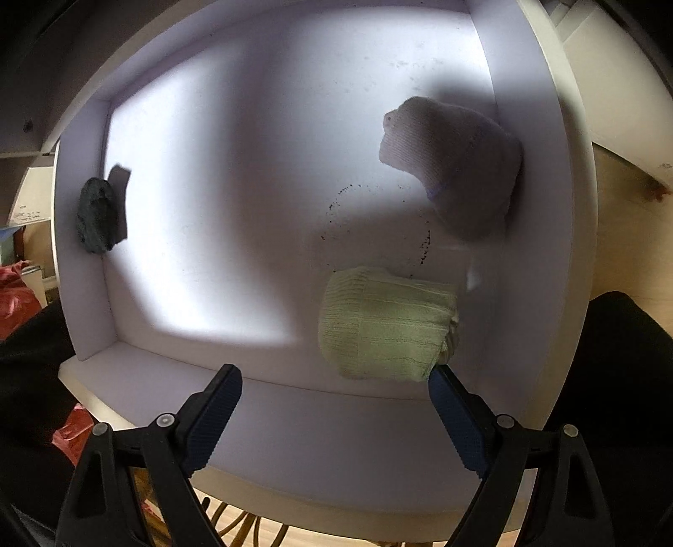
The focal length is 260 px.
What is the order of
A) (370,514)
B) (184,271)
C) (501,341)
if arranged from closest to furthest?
(370,514) → (501,341) → (184,271)

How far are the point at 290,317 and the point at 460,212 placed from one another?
0.152 metres

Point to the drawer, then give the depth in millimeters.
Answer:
(295, 421), 194 millimeters

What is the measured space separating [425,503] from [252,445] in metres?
0.130

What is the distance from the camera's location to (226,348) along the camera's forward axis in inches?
9.54

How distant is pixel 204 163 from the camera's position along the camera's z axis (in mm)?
189

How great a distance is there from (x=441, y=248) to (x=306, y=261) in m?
0.100

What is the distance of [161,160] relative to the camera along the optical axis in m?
0.198

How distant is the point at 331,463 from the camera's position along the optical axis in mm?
153

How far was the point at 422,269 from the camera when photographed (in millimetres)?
181

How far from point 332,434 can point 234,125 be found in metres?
0.262

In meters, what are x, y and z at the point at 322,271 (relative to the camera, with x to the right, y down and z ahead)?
(-0.009, -0.016, 0.196)

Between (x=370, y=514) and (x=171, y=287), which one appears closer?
(x=370, y=514)

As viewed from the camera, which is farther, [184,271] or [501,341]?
[184,271]

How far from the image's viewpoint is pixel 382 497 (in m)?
0.124

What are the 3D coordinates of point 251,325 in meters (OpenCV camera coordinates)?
(-0.074, 0.029, 0.225)

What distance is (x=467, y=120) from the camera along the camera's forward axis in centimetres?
11.6

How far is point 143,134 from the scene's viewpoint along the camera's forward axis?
7.74 inches
